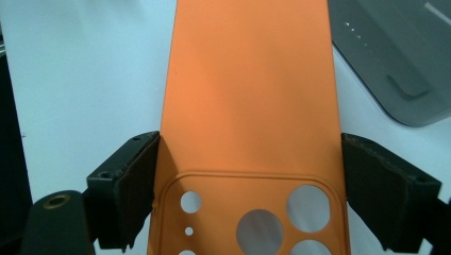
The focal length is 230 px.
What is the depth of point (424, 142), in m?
0.149
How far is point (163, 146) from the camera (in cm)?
8.3
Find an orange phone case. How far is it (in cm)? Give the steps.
Location: (251, 140)
Edge pixels: (161, 127), (338, 127)
Span in pixels = 338 - 161 = 177 px
Physical span ≈ 6.5 cm
Depth = focal length · physical span / span in pixels = 230 · 6.5 / 177 = 8.4 cm
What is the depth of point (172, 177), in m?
0.080
